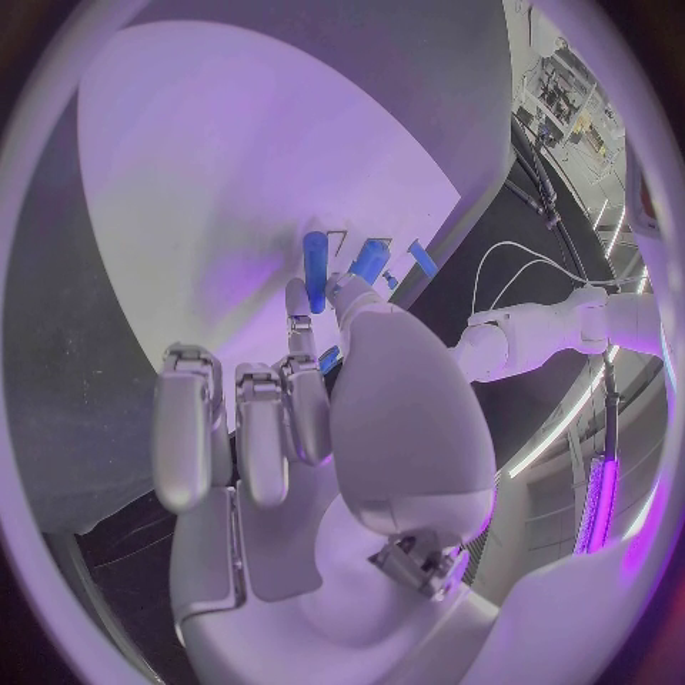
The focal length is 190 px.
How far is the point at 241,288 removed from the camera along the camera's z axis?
115 mm

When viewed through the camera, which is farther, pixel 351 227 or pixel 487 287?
pixel 487 287

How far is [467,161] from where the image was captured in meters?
0.17

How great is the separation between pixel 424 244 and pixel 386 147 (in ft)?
0.70

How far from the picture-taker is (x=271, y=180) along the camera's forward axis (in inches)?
3.04

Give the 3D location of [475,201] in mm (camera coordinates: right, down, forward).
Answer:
(320, -255, 326)

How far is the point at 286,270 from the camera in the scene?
132mm

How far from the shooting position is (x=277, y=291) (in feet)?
0.47

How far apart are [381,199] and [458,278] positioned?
62.0 cm

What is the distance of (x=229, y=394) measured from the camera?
0.662 feet

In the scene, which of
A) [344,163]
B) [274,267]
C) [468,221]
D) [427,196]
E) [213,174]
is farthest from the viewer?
[468,221]

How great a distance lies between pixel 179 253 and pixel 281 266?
0.07 m

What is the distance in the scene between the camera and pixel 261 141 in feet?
0.20

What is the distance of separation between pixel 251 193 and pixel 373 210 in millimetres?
101

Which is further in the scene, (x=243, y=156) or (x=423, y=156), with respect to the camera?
(x=423, y=156)

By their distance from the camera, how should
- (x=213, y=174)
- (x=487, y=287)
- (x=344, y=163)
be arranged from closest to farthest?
1. (x=213, y=174)
2. (x=344, y=163)
3. (x=487, y=287)

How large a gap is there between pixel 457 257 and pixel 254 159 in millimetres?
715

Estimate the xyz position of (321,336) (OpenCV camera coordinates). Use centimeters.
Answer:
(-2.0, -0.6, 26.8)

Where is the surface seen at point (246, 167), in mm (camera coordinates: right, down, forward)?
(-39, -60, 65)

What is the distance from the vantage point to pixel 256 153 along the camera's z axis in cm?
6.3

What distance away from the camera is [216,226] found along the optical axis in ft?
0.24

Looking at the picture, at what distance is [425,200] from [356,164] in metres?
0.13

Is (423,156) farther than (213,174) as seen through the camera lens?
Yes
